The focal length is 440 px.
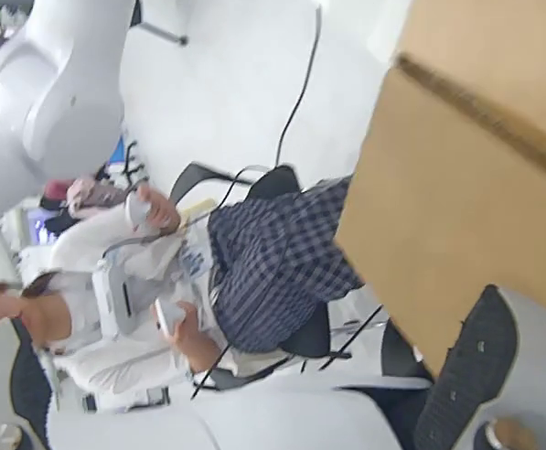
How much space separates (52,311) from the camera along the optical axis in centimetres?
89.7

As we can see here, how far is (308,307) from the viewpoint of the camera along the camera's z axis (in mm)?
915

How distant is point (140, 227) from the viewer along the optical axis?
1.01m

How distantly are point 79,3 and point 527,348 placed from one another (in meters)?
0.40

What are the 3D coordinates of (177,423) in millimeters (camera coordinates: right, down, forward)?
(-81, 165, 344)

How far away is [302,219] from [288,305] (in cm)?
17.9

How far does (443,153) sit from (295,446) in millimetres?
263

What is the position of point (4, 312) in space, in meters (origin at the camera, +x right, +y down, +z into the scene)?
(-0.556, 0.176, 0.855)

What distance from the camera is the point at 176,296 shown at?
1.03 m

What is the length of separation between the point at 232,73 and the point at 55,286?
5.364 ft

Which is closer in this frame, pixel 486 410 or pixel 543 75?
pixel 486 410

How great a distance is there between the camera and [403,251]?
0.783 feet

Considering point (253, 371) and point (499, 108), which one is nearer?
point (499, 108)

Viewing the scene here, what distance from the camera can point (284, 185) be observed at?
1.03 m

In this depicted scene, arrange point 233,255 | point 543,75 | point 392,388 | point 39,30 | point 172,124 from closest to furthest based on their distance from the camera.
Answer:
1. point 543,75
2. point 39,30
3. point 392,388
4. point 233,255
5. point 172,124

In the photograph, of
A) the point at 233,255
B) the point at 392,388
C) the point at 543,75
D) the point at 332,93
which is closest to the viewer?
the point at 543,75

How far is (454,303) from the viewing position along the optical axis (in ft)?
0.69

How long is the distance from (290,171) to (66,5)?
68.7 centimetres

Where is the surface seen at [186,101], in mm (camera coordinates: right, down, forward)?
(-573, -784, 2943)

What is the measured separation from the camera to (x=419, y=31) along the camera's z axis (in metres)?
0.22

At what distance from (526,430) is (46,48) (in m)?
0.43

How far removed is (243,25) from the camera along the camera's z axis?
83.42 inches

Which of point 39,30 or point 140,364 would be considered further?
point 140,364
